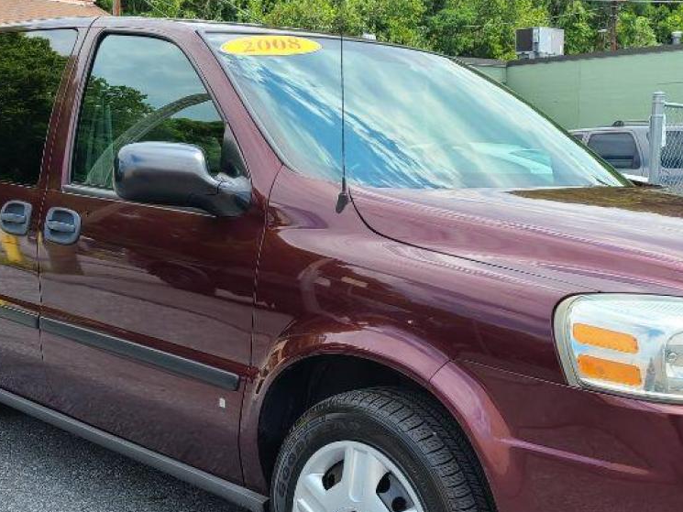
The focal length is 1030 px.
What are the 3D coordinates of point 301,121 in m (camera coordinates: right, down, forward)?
(-0.12, -0.41, 3.17)

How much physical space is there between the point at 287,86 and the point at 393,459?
51.9 inches

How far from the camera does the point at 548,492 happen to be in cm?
227

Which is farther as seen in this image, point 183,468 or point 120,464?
point 120,464

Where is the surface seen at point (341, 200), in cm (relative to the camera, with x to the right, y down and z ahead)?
(0, -15, 286)

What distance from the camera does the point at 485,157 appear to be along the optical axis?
3.44 m

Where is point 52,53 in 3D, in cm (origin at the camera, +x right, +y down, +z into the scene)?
(-111, -77, 402)

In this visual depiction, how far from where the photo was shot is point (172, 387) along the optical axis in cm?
323

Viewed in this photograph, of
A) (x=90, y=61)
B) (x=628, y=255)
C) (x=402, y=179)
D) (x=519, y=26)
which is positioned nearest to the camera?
(x=628, y=255)

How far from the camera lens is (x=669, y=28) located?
6286 cm

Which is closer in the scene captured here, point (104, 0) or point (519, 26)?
point (104, 0)

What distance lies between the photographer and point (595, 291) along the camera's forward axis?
2.32 m

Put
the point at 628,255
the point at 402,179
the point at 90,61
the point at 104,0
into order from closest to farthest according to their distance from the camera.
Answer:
the point at 628,255
the point at 402,179
the point at 90,61
the point at 104,0

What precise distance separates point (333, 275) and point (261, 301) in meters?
0.27

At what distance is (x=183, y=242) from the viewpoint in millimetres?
3160

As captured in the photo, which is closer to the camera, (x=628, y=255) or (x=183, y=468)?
(x=628, y=255)

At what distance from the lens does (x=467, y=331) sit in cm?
242

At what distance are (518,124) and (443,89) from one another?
32 cm

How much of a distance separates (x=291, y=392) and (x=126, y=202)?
2.99 feet

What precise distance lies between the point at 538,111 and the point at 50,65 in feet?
6.42

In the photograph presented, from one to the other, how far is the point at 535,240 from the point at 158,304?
1.28 m

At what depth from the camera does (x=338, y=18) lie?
2.98 m

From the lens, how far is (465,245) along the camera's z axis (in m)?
2.59
